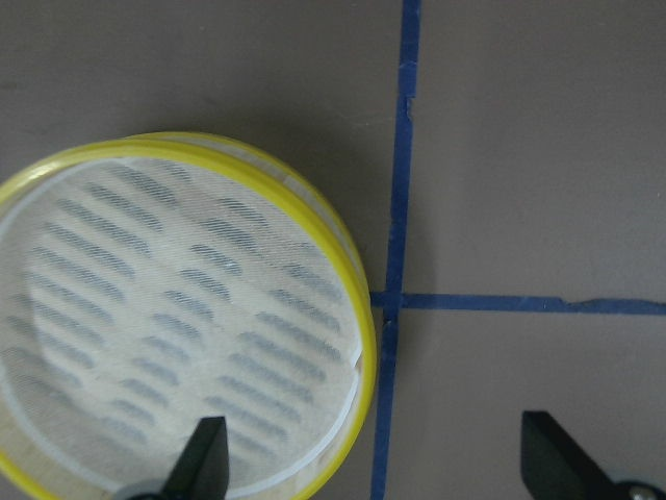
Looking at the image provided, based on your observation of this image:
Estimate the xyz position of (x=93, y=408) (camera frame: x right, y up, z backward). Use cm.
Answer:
(-14.5, -9.5, -29.0)

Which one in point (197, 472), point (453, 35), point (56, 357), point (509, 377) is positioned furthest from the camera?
point (509, 377)

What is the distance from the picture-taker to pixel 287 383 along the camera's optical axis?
0.928 feet

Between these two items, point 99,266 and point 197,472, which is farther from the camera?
point 99,266

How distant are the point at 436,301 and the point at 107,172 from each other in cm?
19.8

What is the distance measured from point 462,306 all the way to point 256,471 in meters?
0.161

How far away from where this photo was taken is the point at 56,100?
0.266 meters

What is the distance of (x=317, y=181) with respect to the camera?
0.276 m

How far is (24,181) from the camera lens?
0.737ft

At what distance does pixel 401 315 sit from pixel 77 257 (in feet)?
0.615

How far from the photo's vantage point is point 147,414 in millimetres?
290

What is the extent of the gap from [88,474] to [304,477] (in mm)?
130

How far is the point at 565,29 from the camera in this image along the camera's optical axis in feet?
0.832

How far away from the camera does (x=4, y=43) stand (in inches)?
10.17

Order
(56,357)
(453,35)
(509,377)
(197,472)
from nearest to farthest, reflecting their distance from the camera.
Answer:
(197,472) → (453,35) → (56,357) → (509,377)

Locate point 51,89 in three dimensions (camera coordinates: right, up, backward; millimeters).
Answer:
(-156, 88, -265)

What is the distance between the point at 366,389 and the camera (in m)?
0.241

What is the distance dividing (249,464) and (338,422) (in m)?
0.069

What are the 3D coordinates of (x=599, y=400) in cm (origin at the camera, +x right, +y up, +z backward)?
(17.1, -9.7, -31.2)

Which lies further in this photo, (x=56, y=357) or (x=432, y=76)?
(x=56, y=357)

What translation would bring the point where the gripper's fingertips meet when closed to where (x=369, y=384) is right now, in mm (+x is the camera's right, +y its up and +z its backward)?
(5, -9, -80)

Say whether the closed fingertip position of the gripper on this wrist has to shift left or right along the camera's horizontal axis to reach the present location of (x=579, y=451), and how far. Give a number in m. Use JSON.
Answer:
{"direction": "right", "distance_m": 0.049}

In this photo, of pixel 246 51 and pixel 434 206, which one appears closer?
pixel 246 51

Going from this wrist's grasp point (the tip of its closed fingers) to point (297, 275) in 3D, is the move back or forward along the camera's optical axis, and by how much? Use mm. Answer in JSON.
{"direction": "forward", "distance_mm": 103}

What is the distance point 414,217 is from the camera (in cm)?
28.1

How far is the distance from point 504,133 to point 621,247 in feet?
0.326

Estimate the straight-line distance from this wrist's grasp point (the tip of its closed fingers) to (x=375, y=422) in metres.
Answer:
0.168
